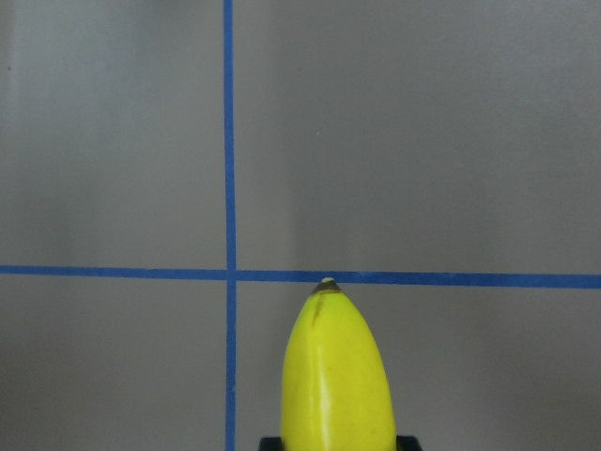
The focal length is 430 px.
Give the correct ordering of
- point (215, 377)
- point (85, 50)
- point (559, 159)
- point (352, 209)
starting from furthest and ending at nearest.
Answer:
point (85, 50)
point (215, 377)
point (352, 209)
point (559, 159)

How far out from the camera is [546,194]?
31.6 centimetres

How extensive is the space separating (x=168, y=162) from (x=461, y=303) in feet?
0.99

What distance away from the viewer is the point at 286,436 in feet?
0.48

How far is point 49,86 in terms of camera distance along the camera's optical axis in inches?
19.76

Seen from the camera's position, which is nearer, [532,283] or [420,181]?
[532,283]

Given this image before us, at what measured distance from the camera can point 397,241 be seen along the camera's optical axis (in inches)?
13.87

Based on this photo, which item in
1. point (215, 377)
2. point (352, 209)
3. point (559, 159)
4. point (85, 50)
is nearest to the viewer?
point (559, 159)

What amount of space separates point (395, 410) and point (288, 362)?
0.22 m

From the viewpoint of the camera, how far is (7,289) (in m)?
0.51

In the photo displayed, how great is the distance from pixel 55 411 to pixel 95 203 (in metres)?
0.23

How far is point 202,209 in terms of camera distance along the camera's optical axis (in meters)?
0.42

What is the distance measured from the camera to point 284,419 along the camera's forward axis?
0.15 meters

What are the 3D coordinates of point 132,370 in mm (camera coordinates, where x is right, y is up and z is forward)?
(-170, -149, 439)

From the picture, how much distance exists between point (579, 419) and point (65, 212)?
51.5 cm

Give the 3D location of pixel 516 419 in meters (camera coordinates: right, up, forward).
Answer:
(0.157, -0.143, 0.316)

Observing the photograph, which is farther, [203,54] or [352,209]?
[203,54]

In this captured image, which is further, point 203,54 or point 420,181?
point 203,54

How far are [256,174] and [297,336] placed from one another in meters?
0.26

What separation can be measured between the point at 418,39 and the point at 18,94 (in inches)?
18.39

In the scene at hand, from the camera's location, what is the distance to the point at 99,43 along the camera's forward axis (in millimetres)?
477

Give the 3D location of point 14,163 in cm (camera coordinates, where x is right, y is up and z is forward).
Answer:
(-34.2, 7.2, 51.6)

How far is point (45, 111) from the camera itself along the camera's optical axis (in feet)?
1.65
